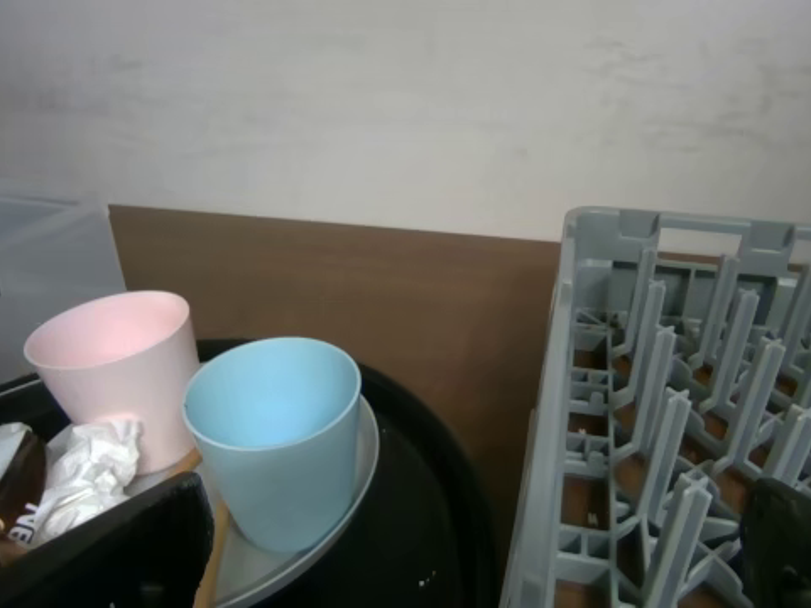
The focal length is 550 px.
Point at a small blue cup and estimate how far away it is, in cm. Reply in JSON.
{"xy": [272, 399], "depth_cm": 27.8}
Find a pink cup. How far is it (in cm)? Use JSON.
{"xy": [110, 370], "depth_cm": 26.1}
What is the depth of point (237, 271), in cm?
55.7
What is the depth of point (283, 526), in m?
0.242
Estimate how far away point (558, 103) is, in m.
0.555
